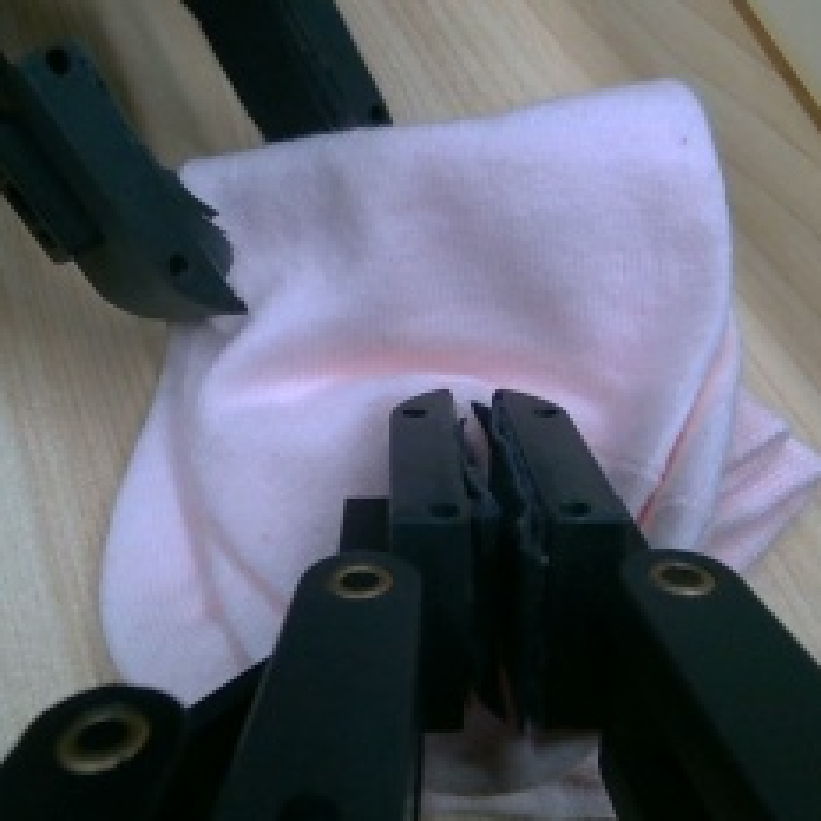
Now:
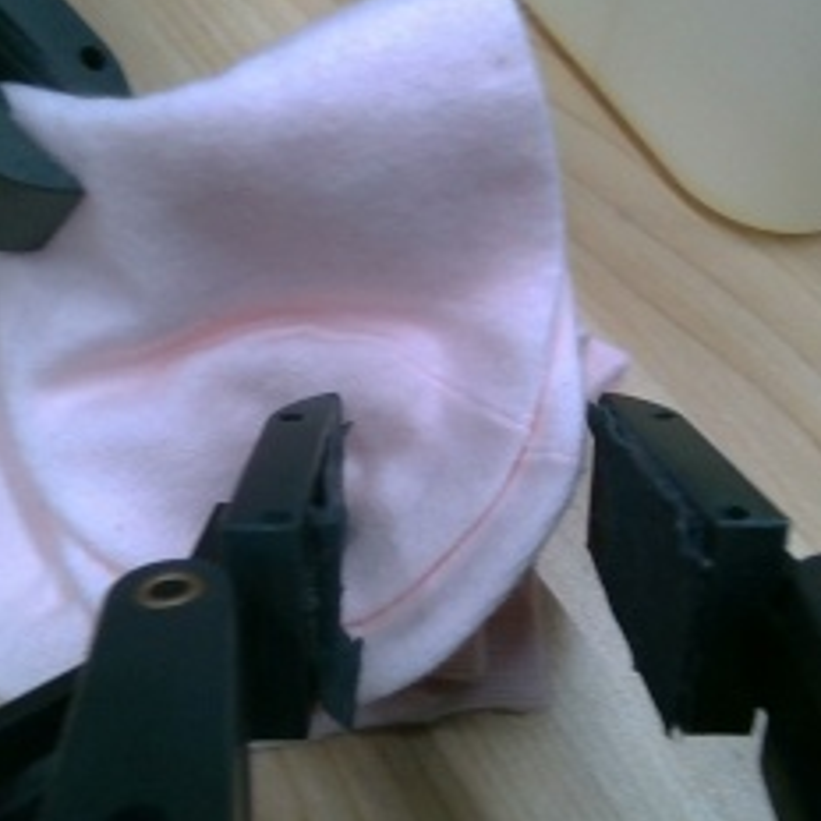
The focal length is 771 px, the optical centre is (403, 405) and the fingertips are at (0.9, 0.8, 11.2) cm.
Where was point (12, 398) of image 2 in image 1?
[193, 398]
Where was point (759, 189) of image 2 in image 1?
out of view
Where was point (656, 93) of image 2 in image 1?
out of view
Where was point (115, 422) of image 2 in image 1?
[281, 431]
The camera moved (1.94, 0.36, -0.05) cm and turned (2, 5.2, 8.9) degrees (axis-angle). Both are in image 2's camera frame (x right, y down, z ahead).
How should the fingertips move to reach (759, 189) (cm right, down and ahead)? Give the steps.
Same point in image 1: out of view, so can't triangulate
Depth by eye ≈ 15.0 cm
Right of the camera = (x - centre x) × depth / focal length = (759 - 403) × 15.0 / 771 = 6.9 cm
Down from the camera = (y - centre y) × depth / focal length = (189 - 405) × 15.0 / 771 = -4.2 cm
From the fingertips = (right, down, depth) - fingertips = (6.9, -4.2, 15.0) - (0.9, 0.8, 11.2) = (6.0, -5.0, 3.8) cm
Is that point where the fingertips would close? no
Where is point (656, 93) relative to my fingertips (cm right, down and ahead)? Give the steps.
Same point in image 1: out of view, so can't triangulate
Depth by eye ≈ 15.8 cm
Right of the camera = (x - centre x) × depth / focal length = (656 - 403) × 15.8 / 771 = 5.2 cm
Down from the camera = (y - centre y) × depth / focal length = (93 - 405) × 15.8 / 771 = -6.4 cm
From the fingertips = (right, down, depth) - fingertips = (5.2, -6.4, 15.8) - (0.9, 0.8, 11.2) = (4.3, -7.2, 4.6) cm
Is that point where the fingertips would close? no
